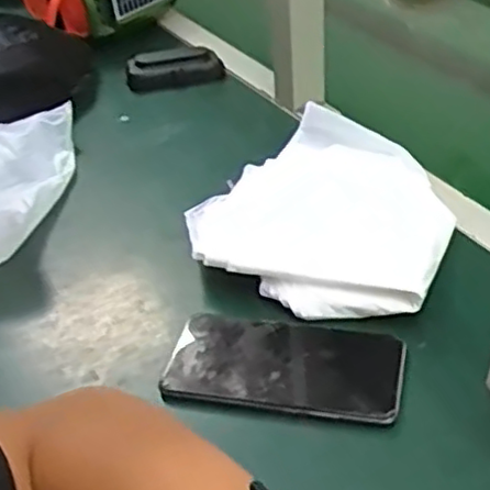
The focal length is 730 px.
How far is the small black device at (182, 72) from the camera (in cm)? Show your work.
Opposite edges: (126, 78), (222, 61)
Real span across the line of sight ≈ 11.2 cm
Span in pixels = √((222 - 126)² + (78 - 61)²) = 97 px
Depth = focal length × real span / span in pixels = 730 × 11.2 / 97 = 84.3 cm
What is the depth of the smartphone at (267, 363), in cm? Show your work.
Opposite edges: (171, 354), (403, 383)
Real span across the line of sight ≈ 15.8 cm
Span in pixels = √((403 - 171)² + (383 - 354)²) = 234 px
Depth = focal length × real span / span in pixels = 730 × 15.8 / 234 = 49.3 cm
